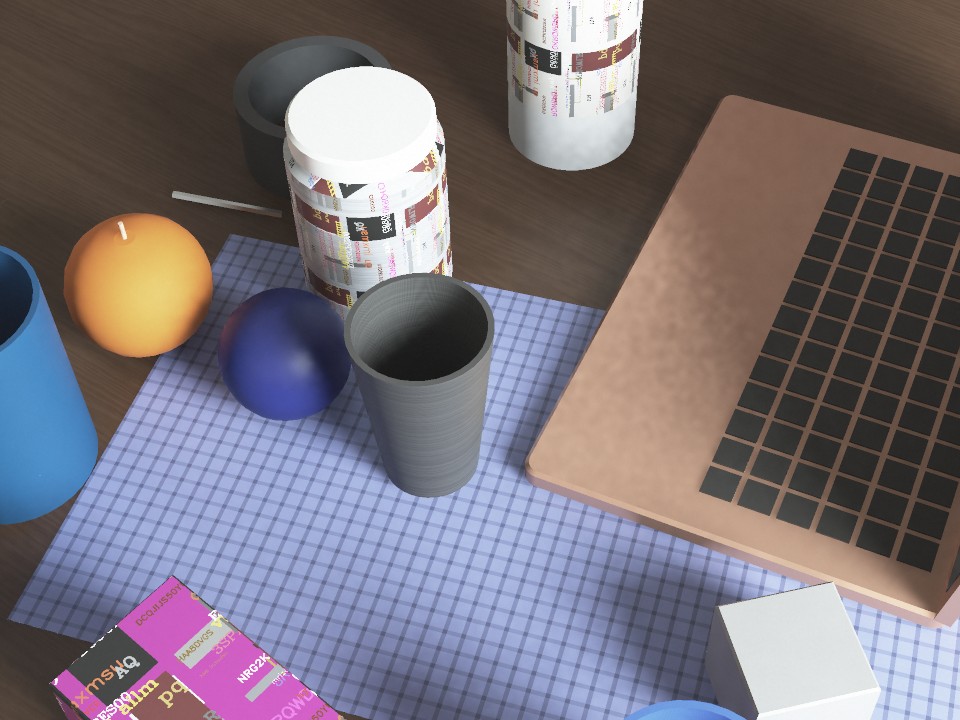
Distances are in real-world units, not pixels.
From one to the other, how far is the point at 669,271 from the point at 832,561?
0.194m

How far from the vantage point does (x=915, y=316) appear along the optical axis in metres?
0.764

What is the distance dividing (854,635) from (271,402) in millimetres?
292

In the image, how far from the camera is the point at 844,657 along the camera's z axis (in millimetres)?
594

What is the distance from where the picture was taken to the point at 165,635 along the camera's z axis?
591mm

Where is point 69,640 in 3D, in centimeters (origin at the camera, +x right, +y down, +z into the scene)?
(-18.8, 12.8, 66.9)

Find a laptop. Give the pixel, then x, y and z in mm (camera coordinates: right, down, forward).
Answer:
(785, 364), at (156, 2, 745)

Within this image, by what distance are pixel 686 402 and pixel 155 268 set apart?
0.898 feet

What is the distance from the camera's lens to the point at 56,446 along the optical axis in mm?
693

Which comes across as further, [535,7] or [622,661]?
[535,7]

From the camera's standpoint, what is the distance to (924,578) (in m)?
0.663

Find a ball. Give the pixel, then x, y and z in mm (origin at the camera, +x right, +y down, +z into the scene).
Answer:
(284, 354), at (-93, -3, 699)

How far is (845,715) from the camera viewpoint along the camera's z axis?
0.597 meters

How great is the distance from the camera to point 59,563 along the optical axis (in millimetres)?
696

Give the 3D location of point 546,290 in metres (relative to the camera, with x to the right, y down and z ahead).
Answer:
(0.036, -0.038, 0.800)

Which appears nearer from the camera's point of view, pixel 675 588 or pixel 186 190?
pixel 675 588

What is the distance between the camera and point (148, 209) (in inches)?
33.48

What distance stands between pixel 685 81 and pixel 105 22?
0.383 m

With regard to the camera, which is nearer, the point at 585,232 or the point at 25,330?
the point at 25,330
